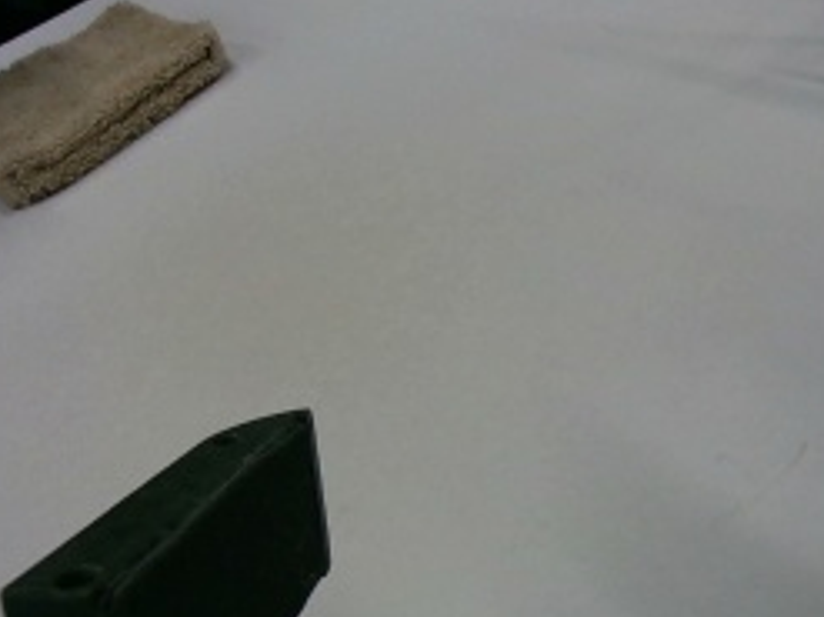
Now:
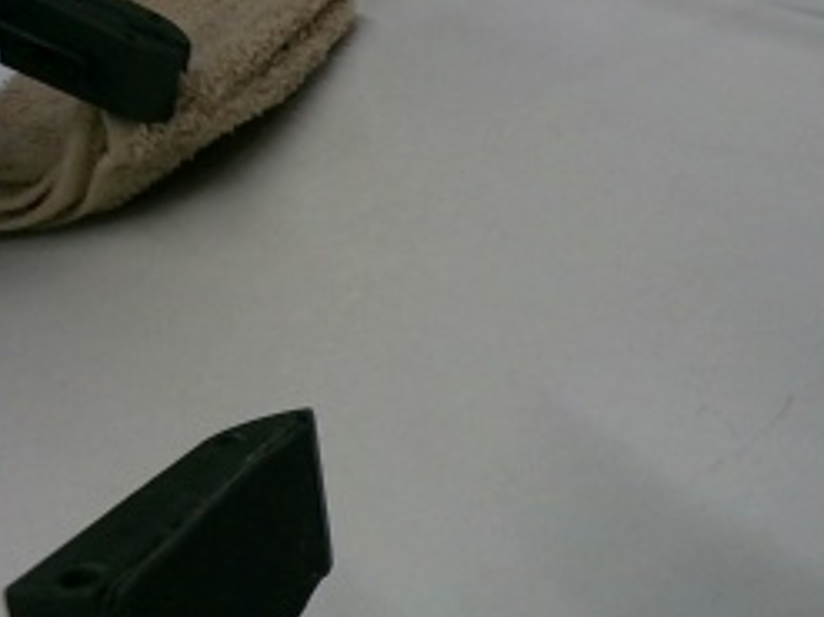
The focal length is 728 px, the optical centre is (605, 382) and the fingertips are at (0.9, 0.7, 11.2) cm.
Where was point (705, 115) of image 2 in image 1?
[719, 177]
